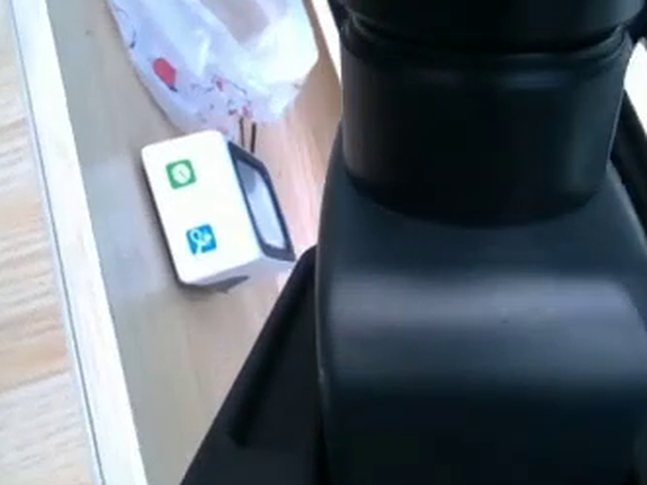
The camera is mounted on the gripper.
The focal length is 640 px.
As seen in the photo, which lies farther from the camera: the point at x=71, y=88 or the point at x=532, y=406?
From the camera's viewpoint, the farther of the point at x=71, y=88 and the point at x=532, y=406 is the point at x=71, y=88.
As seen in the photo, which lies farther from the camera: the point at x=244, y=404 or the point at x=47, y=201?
From the camera's viewpoint, the farther of the point at x=244, y=404 and the point at x=47, y=201 is the point at x=47, y=201.
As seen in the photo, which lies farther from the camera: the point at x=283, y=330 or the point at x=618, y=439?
From the camera's viewpoint, the farther of the point at x=283, y=330 and the point at x=618, y=439 is the point at x=283, y=330.
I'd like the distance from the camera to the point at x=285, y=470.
Along the camera's viewing axis, the point at x=285, y=470 is 7.7 cm out.
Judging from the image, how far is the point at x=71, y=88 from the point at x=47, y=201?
The real-world distance between the point at x=71, y=88 and the point at x=47, y=201 is approximately 7.2 cm.
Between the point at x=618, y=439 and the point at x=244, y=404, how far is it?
The vector from the point at x=244, y=404 to the point at x=618, y=439 has a length of 4.8 cm.
